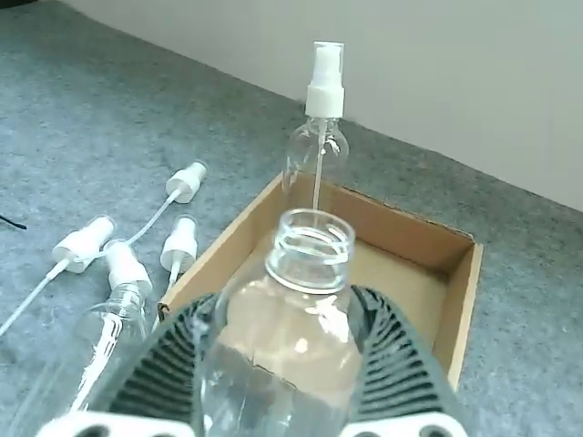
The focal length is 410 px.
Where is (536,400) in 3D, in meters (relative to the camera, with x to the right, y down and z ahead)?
(0.142, 0.110, 0.248)

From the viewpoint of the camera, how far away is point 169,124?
41.9cm

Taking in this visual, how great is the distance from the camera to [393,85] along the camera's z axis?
1.407 feet

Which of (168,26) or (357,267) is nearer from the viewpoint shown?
(357,267)

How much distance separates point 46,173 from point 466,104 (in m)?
0.384

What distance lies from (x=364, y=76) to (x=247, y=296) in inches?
14.96

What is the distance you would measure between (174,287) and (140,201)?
0.134 m

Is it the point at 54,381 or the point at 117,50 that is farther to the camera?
the point at 117,50

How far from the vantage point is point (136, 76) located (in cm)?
48.3

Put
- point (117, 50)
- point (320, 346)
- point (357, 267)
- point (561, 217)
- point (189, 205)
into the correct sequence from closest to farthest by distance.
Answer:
point (320, 346), point (357, 267), point (189, 205), point (561, 217), point (117, 50)

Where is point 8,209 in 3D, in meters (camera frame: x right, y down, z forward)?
(-0.218, -0.007, 0.305)

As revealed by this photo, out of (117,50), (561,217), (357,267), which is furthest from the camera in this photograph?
(117,50)

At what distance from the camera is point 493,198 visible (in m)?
0.398

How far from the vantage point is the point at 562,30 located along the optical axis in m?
0.335

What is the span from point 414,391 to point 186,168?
0.297 metres

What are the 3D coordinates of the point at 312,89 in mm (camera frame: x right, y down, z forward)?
(6, -76, 240)

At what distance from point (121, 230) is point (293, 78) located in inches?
10.93

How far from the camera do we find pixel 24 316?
0.244 metres

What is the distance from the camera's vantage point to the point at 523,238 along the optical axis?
360 mm

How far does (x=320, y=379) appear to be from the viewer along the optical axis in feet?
0.328

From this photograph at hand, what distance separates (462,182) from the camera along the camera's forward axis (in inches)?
16.18

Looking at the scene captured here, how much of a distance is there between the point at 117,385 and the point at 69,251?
0.215 meters

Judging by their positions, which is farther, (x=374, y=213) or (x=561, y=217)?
(x=561, y=217)
